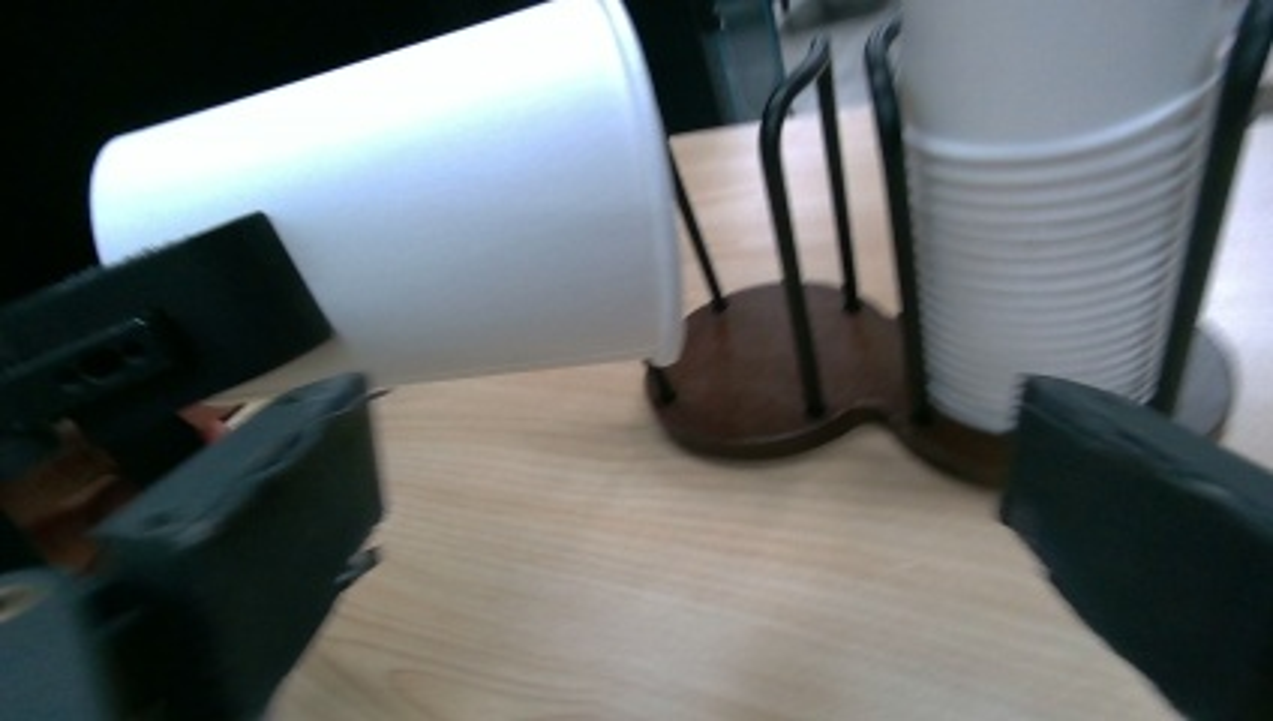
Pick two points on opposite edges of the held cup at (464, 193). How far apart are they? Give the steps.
True size ≈ 10.0 cm
Opposite edges: (91, 221), (672, 178)
Apparent size = √((672 - 91)² + (221 - 178)²) = 583 px
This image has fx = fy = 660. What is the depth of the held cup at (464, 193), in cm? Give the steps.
Distance from the camera = focal length · true size / apparent size = 660 · 10.0 / 583 = 11.3 cm
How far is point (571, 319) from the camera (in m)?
0.119
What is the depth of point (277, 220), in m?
0.106
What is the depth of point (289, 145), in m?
0.108
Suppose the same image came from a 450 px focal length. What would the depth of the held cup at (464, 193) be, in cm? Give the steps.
Distance from the camera = focal length · true size / apparent size = 450 · 10.0 / 583 = 7.7 cm
